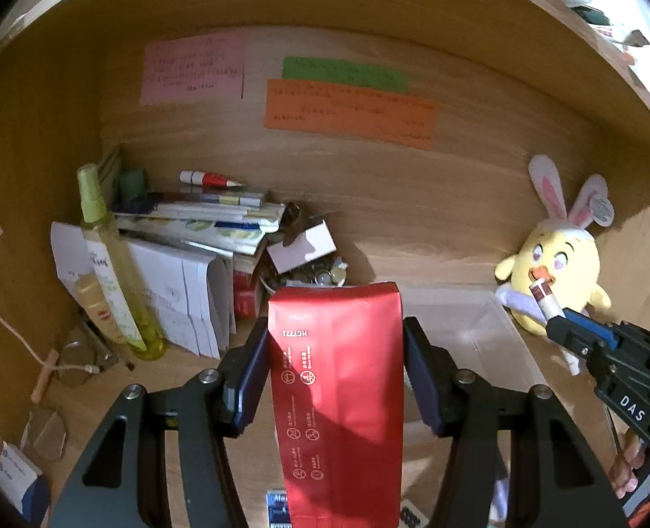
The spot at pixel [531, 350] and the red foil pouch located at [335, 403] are 39.1 cm apart.
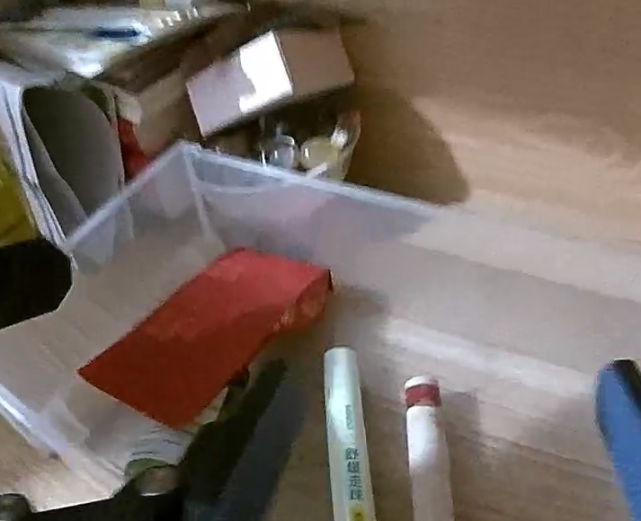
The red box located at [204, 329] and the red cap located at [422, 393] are 9.6 cm apart.
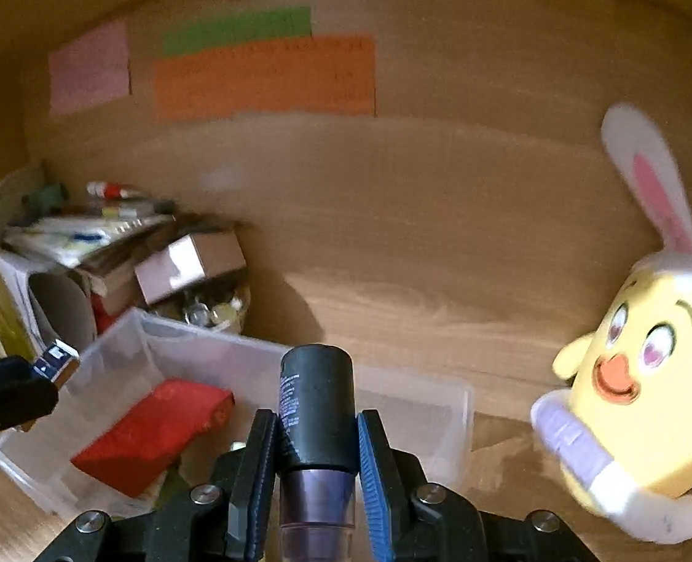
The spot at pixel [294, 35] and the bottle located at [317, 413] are 27.1 cm apart.
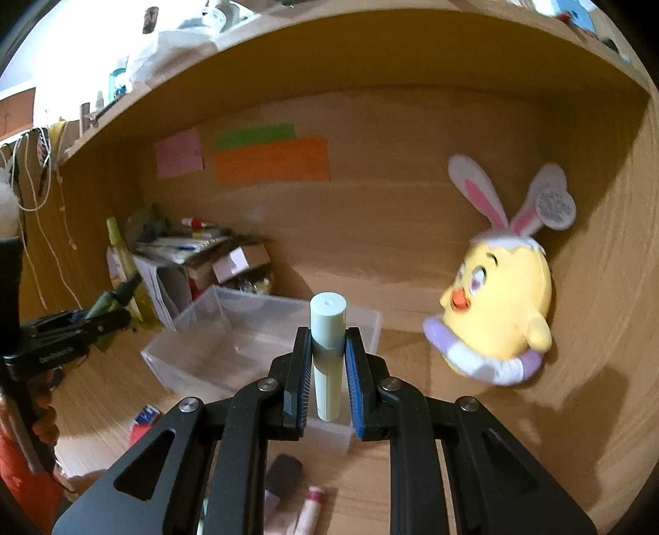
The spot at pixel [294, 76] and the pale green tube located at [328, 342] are 26.5 cm apart.
